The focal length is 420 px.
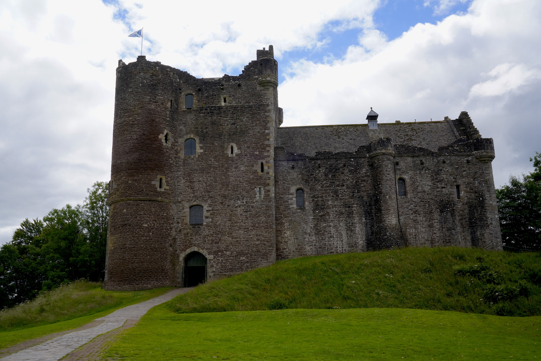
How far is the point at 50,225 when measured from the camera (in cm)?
4438

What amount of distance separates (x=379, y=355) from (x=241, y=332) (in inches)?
204

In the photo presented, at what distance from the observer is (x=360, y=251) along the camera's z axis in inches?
1150

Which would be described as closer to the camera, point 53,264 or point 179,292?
point 179,292

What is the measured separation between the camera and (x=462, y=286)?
821 inches

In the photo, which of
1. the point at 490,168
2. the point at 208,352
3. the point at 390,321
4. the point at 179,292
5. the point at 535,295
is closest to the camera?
the point at 208,352

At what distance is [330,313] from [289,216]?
1259 centimetres

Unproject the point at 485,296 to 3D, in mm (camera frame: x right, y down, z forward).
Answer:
(10061, 5435, 19578)

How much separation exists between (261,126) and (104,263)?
72.7 ft

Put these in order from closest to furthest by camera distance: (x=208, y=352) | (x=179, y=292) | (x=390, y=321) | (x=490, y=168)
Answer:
(x=208, y=352)
(x=390, y=321)
(x=179, y=292)
(x=490, y=168)

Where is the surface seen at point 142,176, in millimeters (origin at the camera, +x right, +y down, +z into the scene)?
(-8540, -262, 27891)

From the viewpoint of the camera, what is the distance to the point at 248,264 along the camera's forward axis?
93.1 ft

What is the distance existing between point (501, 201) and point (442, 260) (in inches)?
746

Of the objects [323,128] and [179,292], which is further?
[323,128]

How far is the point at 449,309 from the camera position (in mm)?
19125

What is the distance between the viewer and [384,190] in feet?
96.8

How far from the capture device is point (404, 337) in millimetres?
13516

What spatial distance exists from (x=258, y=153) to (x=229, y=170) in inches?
96.5

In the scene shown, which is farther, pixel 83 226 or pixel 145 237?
pixel 83 226

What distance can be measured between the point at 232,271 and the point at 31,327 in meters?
12.2

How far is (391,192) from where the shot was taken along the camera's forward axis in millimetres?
29547

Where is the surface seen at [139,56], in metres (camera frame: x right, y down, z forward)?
(-9.27, -8.78, 29.77)

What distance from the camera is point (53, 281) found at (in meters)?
39.6
